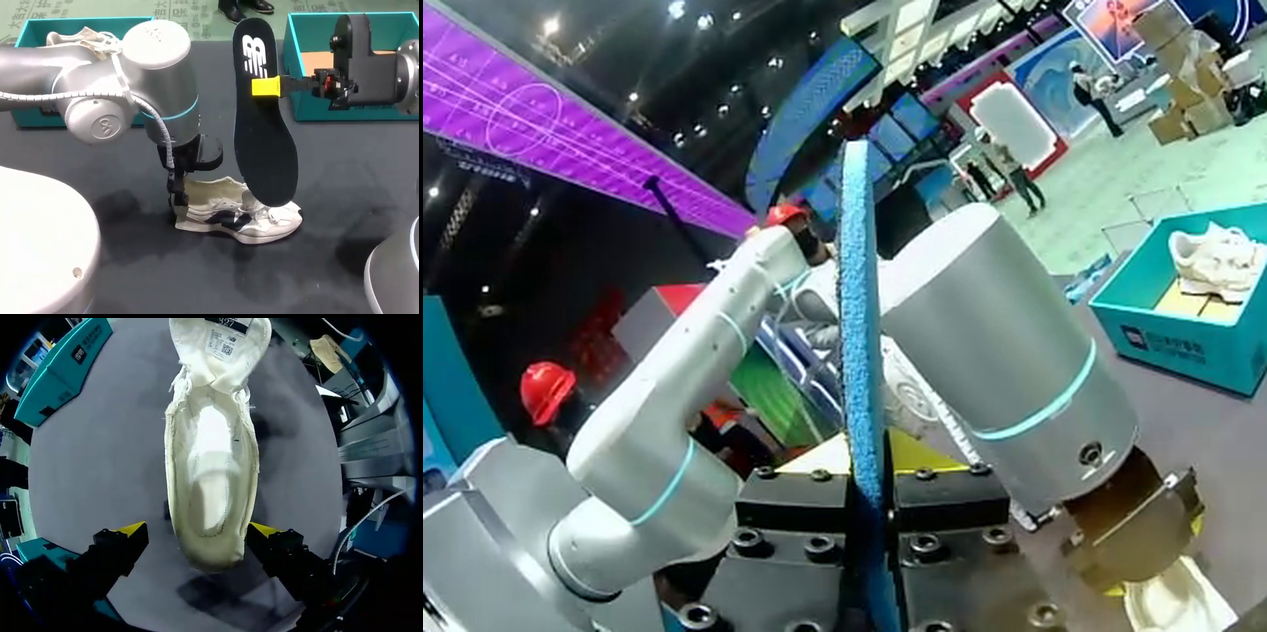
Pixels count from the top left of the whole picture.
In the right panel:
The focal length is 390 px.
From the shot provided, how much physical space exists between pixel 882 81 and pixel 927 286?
9.034 metres

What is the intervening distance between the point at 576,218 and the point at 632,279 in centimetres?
191.8

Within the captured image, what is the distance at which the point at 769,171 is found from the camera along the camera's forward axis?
8.071 meters

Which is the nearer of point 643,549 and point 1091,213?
point 643,549

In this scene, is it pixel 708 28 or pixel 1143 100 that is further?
pixel 708 28

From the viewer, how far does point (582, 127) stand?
486.1cm

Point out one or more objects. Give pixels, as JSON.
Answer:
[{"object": "insole", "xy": [865, 345]}]

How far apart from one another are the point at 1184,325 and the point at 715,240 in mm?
8721

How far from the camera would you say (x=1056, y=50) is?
6057mm

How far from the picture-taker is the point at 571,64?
152.43 inches

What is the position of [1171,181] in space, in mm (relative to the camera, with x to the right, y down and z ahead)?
(3013, -1202, 2558)

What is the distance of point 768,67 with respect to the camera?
22.108ft

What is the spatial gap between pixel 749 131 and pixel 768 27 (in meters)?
2.662

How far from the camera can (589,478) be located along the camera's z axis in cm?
30.4

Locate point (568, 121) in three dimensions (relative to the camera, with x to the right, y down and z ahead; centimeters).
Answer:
(-447.2, -294.4, 455.2)

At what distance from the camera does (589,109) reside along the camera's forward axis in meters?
4.653

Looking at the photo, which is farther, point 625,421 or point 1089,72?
point 1089,72

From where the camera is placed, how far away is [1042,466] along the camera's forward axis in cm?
20.1
